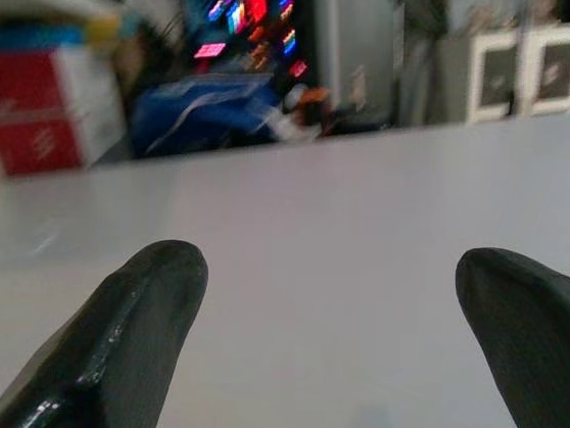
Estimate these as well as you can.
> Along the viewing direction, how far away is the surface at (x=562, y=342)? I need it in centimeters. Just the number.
6.6
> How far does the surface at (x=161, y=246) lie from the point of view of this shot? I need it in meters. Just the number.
0.094
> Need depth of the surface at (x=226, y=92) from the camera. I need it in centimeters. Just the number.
80.4
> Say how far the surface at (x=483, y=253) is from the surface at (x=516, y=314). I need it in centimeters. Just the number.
1.8
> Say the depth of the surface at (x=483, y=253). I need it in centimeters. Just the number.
9.4
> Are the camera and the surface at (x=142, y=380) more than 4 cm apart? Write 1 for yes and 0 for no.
1
